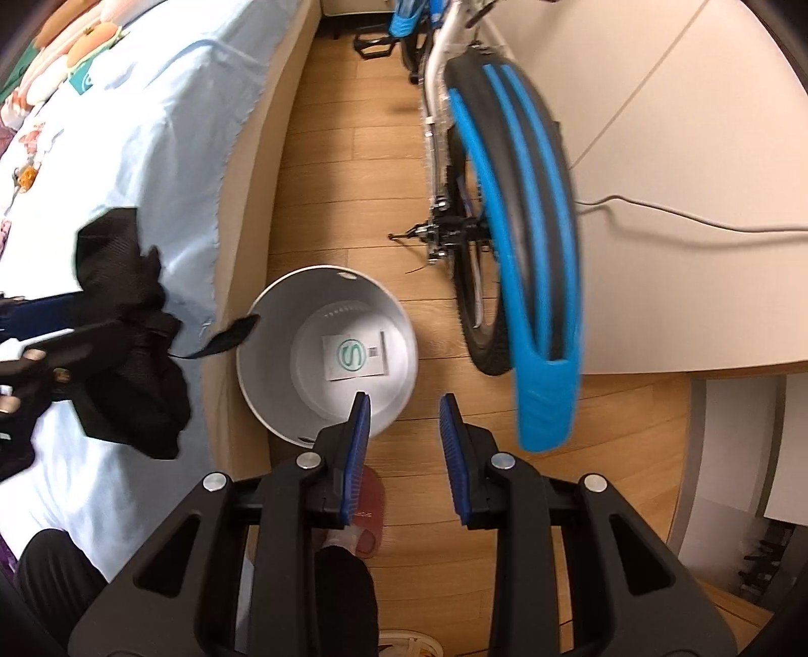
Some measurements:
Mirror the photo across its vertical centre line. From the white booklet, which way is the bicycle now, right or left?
left
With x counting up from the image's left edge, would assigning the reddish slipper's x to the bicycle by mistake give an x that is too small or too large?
too small
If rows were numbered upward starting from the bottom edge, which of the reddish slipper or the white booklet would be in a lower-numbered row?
the reddish slipper
